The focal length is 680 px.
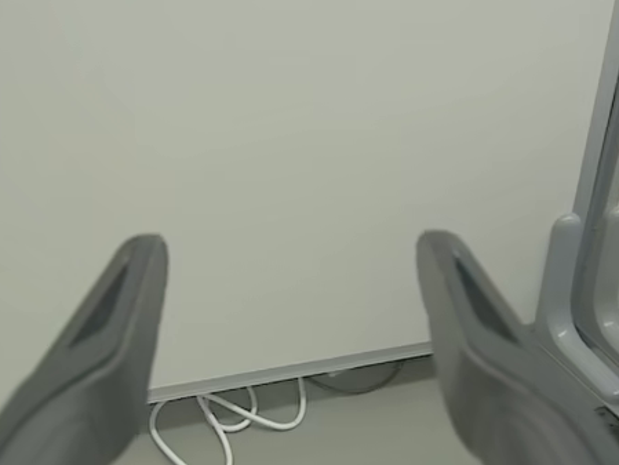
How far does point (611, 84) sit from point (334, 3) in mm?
369

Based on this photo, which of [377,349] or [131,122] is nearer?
[131,122]

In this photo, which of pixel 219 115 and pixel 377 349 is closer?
pixel 219 115

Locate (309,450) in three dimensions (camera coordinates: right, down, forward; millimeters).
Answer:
(1, 263, 827)

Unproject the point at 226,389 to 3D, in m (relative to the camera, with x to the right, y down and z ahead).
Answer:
(-0.100, 0.191, 0.830)

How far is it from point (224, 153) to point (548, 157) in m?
0.398

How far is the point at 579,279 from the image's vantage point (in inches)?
36.96

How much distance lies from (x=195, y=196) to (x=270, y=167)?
8.6cm

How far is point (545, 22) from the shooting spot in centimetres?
73.5

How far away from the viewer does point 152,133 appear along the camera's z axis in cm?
66.5

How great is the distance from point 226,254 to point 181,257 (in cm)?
5.0

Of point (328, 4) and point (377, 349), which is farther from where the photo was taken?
point (377, 349)

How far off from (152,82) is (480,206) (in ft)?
1.364

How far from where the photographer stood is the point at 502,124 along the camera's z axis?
0.778 metres

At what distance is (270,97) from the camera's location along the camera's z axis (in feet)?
2.241

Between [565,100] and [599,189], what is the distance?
0.147 metres

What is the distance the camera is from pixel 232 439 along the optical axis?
0.839 metres

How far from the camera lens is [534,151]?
80.7 centimetres

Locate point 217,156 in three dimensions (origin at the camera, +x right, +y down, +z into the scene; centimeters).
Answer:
(-9.4, -7.9, 69.5)

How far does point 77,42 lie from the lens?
0.608m

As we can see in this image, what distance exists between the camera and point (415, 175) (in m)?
0.774
